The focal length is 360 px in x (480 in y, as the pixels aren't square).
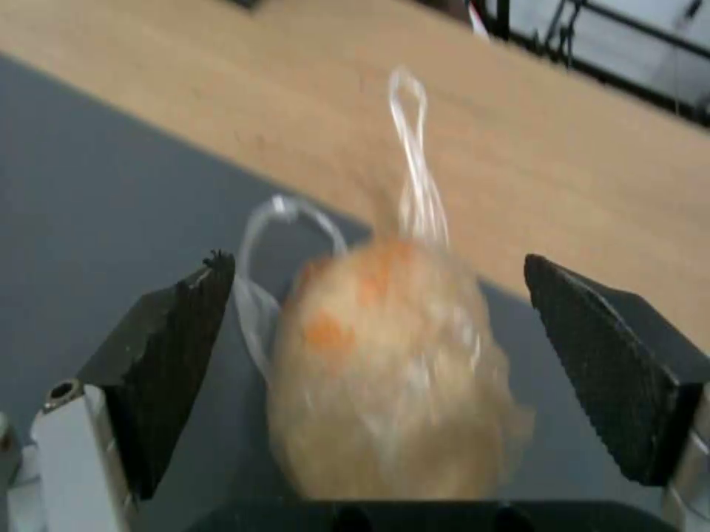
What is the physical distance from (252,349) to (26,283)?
3.66 inches

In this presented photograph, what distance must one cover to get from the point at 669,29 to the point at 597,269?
273.0cm

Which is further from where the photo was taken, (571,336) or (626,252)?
(626,252)

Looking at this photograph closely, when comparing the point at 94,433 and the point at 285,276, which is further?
the point at 285,276

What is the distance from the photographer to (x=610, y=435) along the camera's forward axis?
8.6cm

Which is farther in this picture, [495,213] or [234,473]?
[495,213]

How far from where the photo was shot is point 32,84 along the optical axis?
7.89 inches

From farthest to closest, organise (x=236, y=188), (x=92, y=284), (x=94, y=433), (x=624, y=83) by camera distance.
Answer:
(x=624, y=83)
(x=236, y=188)
(x=92, y=284)
(x=94, y=433)

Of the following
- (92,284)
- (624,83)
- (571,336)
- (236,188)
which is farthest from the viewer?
(624,83)

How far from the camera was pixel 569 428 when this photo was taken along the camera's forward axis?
157 mm

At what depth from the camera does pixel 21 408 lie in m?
0.12

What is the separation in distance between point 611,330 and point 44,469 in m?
0.12

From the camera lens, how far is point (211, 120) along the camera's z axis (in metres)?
0.22

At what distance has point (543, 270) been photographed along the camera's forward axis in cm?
11.6

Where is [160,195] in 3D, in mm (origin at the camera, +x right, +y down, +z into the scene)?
(-98, -26, 179)

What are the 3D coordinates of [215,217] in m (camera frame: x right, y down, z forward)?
(-0.070, -0.018, 0.180)

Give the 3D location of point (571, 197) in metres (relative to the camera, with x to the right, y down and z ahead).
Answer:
(0.144, -0.034, 0.239)

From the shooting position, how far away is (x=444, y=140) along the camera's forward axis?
248 mm

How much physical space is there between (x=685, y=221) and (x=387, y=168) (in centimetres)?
21.9

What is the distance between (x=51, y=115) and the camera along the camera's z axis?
191mm

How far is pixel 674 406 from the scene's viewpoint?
0.07 m

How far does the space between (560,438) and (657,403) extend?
3.66 inches

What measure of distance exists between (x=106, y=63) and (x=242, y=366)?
0.19 meters
